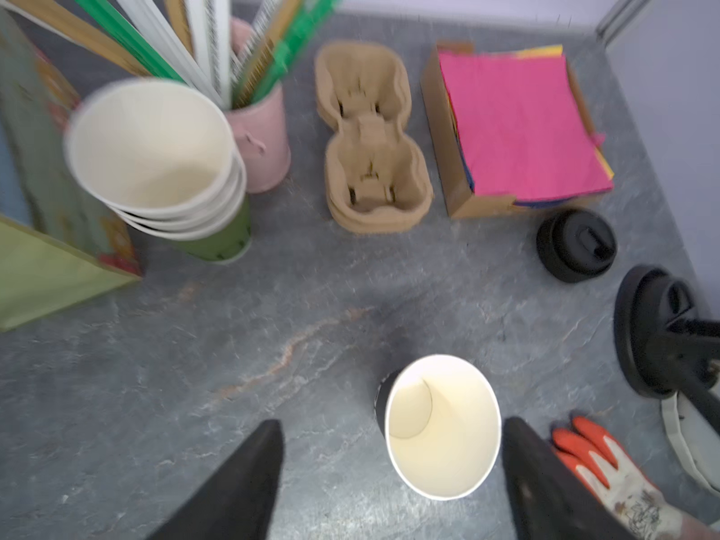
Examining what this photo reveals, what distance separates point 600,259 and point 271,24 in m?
0.415

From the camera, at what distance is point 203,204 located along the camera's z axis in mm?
199

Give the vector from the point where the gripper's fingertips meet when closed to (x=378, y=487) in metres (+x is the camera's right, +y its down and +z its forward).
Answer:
(0.012, 0.146, 0.201)

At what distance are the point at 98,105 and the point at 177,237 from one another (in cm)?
8.3

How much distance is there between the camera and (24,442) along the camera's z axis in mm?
272

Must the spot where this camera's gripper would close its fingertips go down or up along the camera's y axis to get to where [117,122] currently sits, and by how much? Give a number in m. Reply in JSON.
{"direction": "up", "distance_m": 0.139}

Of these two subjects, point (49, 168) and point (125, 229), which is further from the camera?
point (125, 229)

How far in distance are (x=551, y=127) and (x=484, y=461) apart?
1.268 feet

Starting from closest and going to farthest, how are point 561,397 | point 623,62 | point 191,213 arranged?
point 191,213 < point 561,397 < point 623,62

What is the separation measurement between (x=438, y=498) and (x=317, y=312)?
0.621 ft

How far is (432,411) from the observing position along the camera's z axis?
0.312 metres

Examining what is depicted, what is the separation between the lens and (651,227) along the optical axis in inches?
17.10

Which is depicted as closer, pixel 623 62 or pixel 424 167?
pixel 424 167

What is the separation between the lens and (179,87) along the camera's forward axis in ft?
0.680

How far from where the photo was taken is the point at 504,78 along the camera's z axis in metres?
0.391

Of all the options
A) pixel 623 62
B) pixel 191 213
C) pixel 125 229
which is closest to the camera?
pixel 191 213

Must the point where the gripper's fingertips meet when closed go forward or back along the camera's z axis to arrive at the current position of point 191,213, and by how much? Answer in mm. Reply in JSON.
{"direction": "forward", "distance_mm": 106}

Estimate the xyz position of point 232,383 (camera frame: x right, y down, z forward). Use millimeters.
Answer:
(-119, 101, 302)

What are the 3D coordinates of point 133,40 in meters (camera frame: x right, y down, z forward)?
(-0.138, -0.132, 0.198)

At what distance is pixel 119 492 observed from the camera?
272 mm

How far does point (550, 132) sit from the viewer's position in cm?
37.9

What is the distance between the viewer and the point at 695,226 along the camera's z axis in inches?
16.93

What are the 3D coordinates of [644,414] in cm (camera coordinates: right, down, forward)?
(35.7, 17.0, 35.2)

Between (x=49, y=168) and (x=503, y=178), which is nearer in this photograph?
(x=49, y=168)

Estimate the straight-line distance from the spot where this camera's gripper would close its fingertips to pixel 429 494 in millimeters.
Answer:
141

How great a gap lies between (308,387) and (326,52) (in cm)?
33.9

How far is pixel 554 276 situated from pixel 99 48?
47.3 cm
